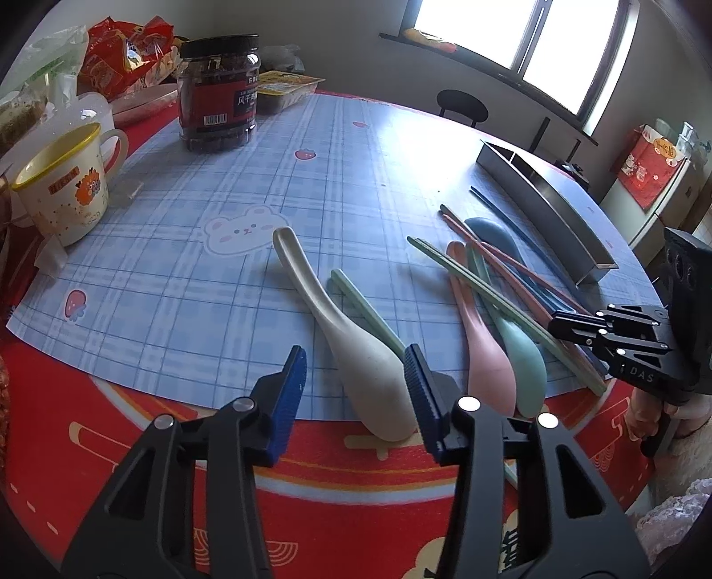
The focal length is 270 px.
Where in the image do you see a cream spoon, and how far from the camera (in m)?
(352, 343), 0.141 m

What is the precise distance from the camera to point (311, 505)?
0.320 feet

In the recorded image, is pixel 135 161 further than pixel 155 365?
Yes

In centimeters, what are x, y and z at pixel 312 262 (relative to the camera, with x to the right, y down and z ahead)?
(-3.0, -1.6, 18.8)

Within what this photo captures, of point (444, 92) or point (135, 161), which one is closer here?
point (135, 161)

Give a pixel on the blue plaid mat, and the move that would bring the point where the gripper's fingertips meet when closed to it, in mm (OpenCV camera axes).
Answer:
(312, 178), offset (-43, -140, 123)

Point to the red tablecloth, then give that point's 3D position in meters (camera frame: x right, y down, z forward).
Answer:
(356, 512), at (0.000, 0.109, 0.099)

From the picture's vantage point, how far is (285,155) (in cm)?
27.6

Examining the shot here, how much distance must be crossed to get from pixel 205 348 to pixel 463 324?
167 mm

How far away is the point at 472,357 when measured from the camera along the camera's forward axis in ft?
0.512

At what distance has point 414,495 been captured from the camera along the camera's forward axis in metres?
0.108

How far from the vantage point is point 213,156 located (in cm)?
25.3

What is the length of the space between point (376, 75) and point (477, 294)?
125.5 cm

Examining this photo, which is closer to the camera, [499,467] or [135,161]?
[499,467]

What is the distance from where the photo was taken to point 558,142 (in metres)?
1.196

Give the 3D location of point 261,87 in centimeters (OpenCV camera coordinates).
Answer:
(-14.3, -29.9, 31.6)

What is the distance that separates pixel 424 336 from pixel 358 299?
0.049m

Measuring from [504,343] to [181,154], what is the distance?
37.4cm

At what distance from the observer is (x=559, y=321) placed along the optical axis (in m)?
0.173

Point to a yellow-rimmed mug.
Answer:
(62, 192)

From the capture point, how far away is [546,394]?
15.8 cm
